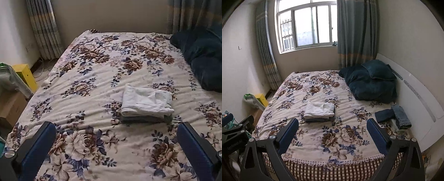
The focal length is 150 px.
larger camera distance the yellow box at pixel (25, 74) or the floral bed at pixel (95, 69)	The yellow box
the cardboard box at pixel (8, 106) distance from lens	1.32 m
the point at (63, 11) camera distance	1.79 m
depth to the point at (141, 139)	0.73 m
